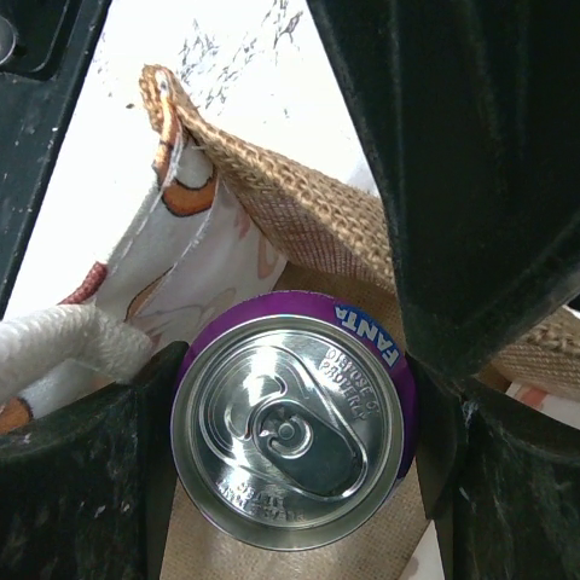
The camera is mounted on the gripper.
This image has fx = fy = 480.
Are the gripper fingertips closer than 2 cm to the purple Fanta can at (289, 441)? No.
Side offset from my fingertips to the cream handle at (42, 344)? 4.3 cm to the left.
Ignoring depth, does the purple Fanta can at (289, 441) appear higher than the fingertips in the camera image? No.
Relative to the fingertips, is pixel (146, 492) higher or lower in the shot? Lower.
